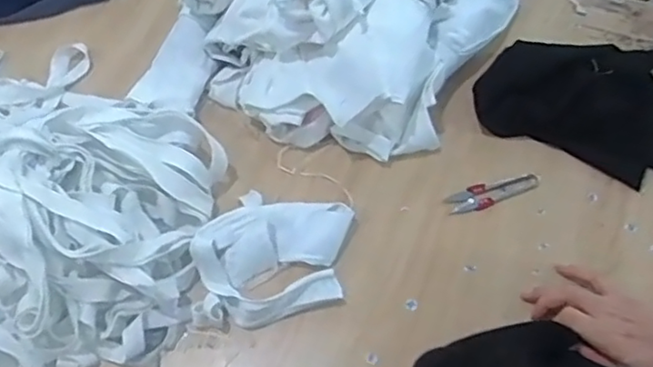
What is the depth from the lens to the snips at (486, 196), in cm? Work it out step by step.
Edges: (450, 212), (538, 178)
Physical span parallel to the image plane ≈ 10.2 cm
Span in pixels = √((538 - 450)² + (212 - 178)²) = 94 px
Focal length ≈ 630 px
Depth = focal length × physical span / span in pixels = 630 × 10.2 / 94 = 68.4 cm
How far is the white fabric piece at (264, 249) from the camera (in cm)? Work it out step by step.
Edges: (189, 245), (341, 245)
Physical span parallel to the image plane ≈ 15.3 cm
Span in pixels = 341 - 189 = 152 px
Depth = focal length × physical span / span in pixels = 630 × 15.3 / 152 = 63.4 cm
